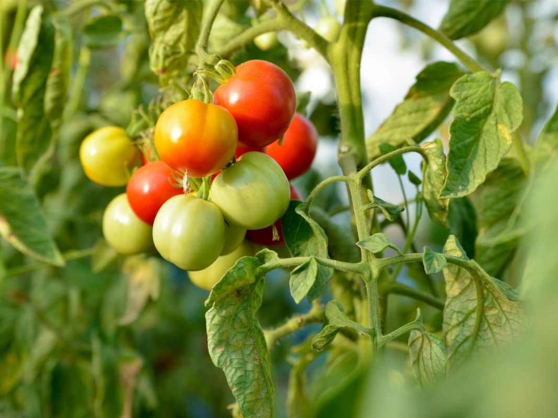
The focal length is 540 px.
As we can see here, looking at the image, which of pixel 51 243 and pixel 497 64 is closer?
pixel 51 243

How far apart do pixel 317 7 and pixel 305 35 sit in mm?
268

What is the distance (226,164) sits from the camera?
1.31 feet

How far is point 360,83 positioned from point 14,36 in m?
0.49

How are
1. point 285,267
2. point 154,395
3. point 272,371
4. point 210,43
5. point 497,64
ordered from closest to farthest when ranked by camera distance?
point 285,267 → point 210,43 → point 154,395 → point 272,371 → point 497,64

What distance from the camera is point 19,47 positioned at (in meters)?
0.63

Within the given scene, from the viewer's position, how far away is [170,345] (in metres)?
1.33

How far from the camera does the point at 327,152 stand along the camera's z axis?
115 cm

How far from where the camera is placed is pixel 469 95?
40cm

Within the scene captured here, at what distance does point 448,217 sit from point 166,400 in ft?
3.13

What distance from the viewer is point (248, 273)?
1.12ft

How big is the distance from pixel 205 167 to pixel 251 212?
45mm

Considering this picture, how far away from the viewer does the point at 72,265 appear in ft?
3.42

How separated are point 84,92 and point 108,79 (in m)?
0.80

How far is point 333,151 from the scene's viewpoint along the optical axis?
1057 mm

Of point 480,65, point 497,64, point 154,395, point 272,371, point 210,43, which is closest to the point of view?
point 480,65

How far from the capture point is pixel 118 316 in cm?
92

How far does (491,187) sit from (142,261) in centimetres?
54

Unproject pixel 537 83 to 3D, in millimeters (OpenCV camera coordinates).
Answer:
(560, -273, 1150)

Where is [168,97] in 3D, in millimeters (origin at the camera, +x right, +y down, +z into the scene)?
(-103, -103, 502)

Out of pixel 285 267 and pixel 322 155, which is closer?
pixel 285 267

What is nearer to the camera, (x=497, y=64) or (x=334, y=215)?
(x=334, y=215)

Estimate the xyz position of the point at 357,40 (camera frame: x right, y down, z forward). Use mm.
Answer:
(68, -146, 462)
